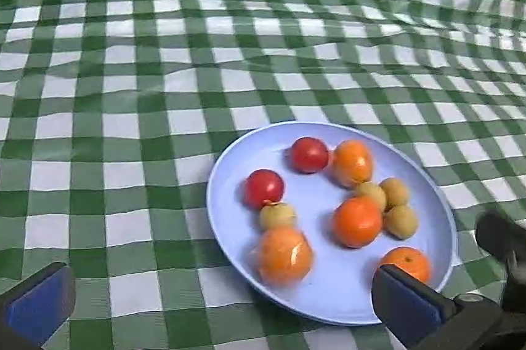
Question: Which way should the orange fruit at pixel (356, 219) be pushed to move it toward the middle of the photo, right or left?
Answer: left

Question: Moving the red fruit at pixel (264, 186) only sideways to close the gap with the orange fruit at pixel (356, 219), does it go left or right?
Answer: right

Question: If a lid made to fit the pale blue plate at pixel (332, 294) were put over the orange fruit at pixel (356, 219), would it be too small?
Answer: no

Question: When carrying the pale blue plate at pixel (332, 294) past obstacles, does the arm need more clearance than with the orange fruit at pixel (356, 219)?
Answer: yes

